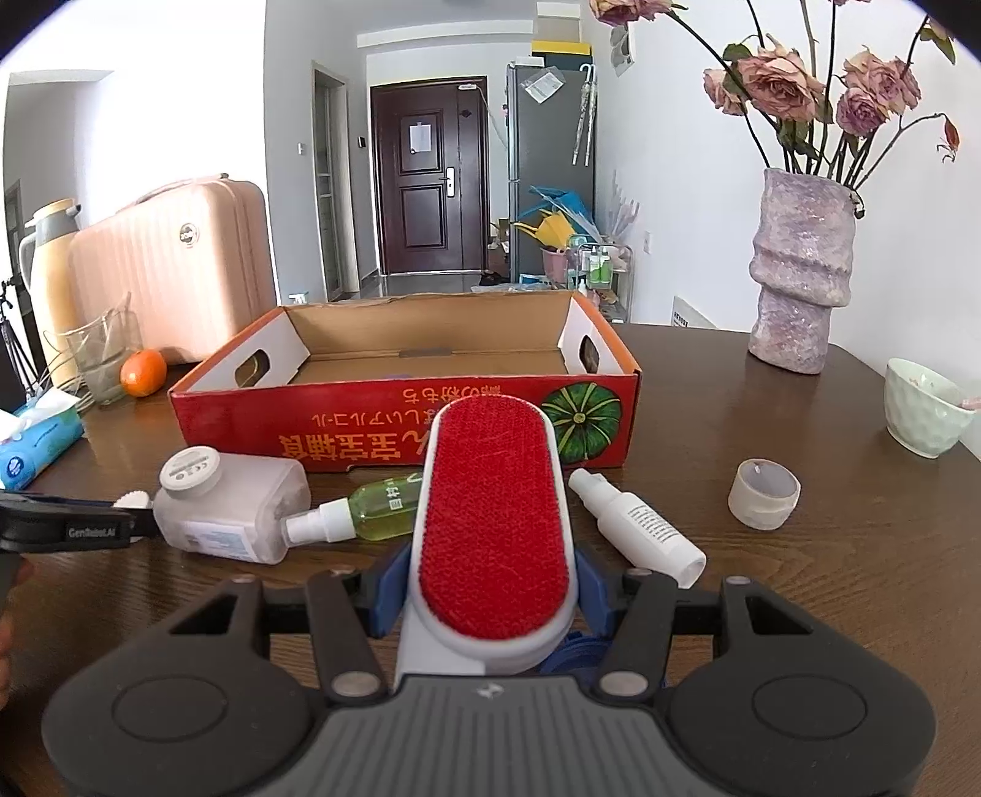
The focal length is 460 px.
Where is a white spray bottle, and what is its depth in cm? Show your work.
Pixel: (638, 528)
Edge pixels: (615, 549), (651, 507)
Size in pixels = √((651 − 615)² + (549 − 507)²) = 55 px
True size ≈ 2.9 cm
Distance from the camera = focal length × true size / size in pixels = 460 × 2.9 / 55 = 24.3 cm
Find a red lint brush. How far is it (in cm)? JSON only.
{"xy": [494, 528], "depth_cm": 13.4}
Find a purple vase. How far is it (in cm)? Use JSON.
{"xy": [801, 276], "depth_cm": 40.1}
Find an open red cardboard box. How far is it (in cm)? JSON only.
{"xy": [405, 423], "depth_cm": 28.4}
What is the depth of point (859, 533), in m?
0.234
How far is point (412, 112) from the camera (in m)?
3.650
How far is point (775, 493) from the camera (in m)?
0.251
